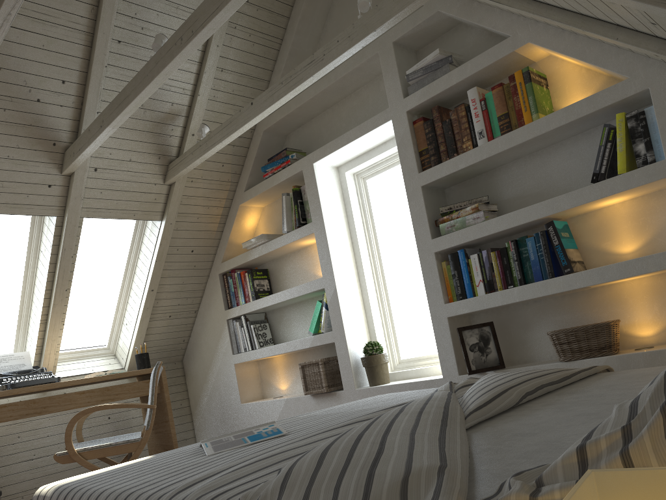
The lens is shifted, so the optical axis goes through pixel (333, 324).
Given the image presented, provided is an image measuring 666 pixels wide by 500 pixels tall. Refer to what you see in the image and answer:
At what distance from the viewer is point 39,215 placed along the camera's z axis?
3.12 metres

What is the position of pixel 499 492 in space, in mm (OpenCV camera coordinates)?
(193, 194, 663)

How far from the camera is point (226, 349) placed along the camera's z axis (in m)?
4.11

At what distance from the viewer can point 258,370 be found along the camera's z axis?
4.19m

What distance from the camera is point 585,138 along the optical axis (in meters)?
2.43

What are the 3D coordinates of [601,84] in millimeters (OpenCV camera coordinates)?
(1112, -992, 2365)

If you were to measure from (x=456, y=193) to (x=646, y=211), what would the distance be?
35.3 inches

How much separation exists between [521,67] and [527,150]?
387 millimetres

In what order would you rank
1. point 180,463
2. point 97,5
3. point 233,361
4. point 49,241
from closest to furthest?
point 180,463 < point 97,5 < point 49,241 < point 233,361

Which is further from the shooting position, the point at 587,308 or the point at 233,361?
the point at 233,361

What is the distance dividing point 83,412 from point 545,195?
2.34m

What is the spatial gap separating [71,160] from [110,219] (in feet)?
2.53

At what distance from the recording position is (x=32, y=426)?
146 inches

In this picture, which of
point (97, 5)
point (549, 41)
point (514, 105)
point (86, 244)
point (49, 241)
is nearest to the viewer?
point (549, 41)

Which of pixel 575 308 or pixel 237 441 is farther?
pixel 575 308

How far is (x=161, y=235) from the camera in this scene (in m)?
3.65

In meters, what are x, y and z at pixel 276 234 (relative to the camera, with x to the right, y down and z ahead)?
(-0.37, -0.58, 3.71)

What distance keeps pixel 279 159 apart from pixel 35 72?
1365 mm

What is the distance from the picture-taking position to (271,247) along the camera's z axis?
3.65m

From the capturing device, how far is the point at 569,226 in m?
2.51

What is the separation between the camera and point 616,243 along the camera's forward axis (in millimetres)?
2381

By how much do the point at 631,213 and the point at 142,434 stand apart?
2.67 meters
